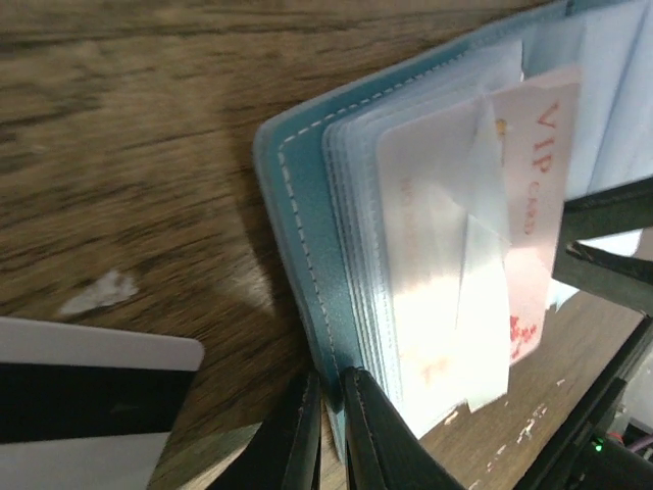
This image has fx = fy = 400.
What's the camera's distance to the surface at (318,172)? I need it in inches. 2.6
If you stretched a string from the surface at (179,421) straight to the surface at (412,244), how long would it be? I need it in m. 0.056
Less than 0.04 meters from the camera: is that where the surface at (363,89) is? No.
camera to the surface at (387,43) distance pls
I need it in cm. 7.8
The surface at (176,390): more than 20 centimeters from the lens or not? No.
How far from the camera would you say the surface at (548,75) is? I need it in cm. 7.3
